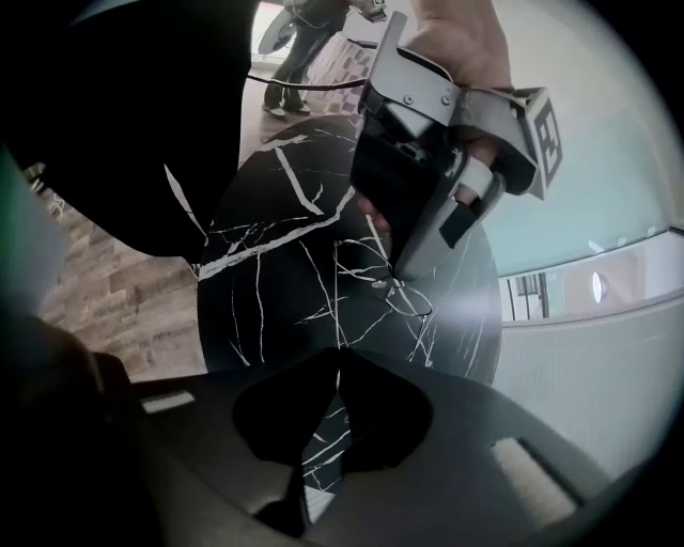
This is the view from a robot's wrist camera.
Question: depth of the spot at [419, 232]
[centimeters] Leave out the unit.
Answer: 10.1

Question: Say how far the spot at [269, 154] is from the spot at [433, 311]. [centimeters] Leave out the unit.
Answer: 30.2

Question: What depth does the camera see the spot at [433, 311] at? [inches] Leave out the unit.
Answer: 8.5

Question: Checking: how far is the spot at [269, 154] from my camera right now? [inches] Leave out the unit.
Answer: 6.1

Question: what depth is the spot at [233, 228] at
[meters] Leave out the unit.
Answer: 0.123

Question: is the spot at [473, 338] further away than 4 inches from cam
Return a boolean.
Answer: True

